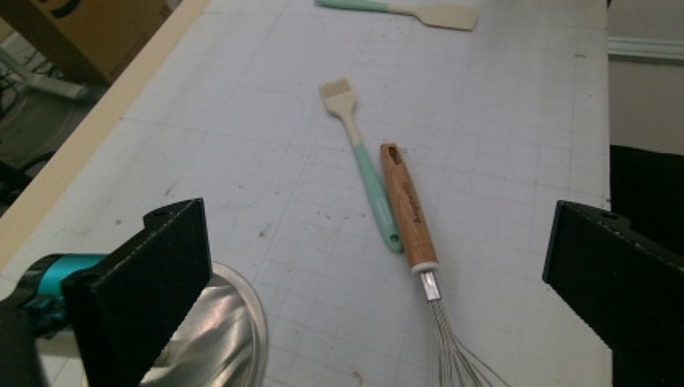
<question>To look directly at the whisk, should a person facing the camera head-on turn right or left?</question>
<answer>left</answer>
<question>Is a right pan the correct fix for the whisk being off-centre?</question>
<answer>yes</answer>
